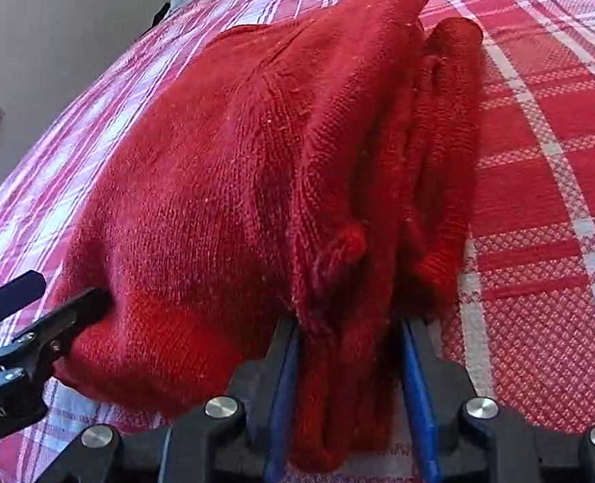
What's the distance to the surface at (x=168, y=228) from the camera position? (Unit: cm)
14.6 cm
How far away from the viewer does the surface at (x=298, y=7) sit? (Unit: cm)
50.3 cm
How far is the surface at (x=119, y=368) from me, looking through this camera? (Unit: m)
0.146 m
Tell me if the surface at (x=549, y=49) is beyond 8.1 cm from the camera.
yes
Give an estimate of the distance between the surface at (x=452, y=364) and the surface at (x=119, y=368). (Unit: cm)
12.0 cm
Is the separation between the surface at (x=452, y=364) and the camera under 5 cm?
no
